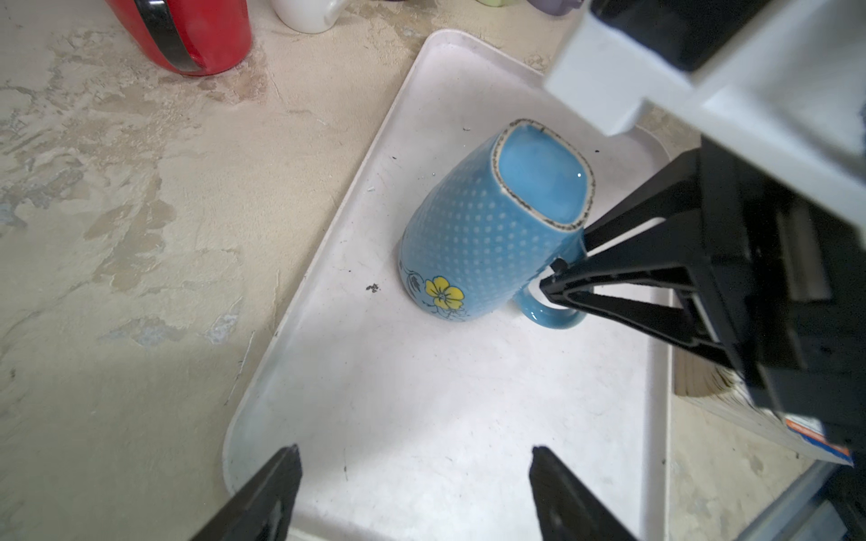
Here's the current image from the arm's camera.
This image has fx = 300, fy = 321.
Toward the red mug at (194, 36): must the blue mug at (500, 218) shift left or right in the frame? Left
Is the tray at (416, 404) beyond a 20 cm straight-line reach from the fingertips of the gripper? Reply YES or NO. NO
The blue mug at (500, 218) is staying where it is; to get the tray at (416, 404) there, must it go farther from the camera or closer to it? Closer
